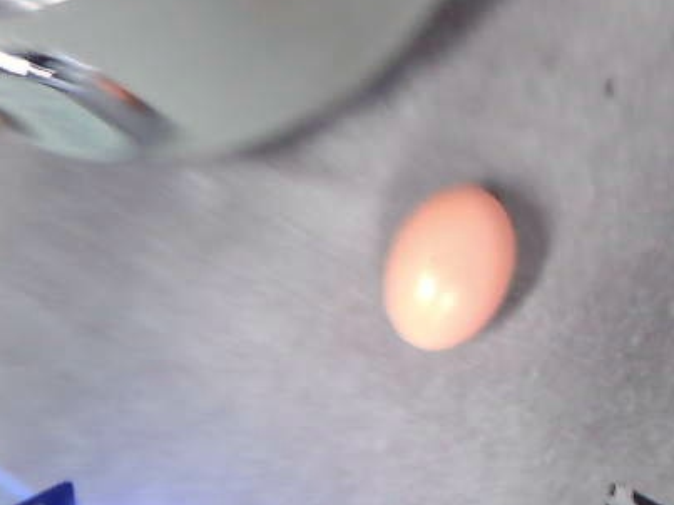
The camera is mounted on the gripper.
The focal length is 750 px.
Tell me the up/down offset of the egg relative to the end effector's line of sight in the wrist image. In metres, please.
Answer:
Up by 0.009m
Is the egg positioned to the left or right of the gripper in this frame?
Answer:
Right
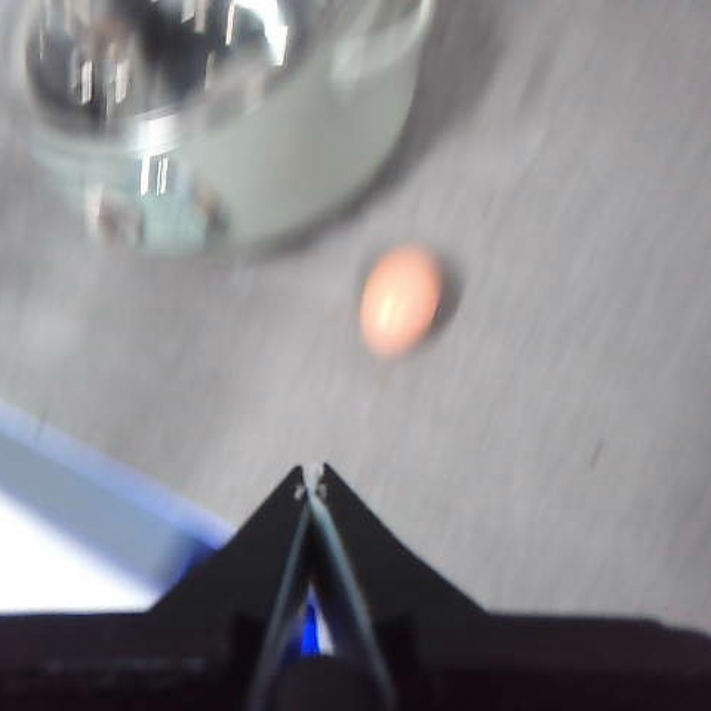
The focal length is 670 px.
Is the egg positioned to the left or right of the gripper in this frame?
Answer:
Right
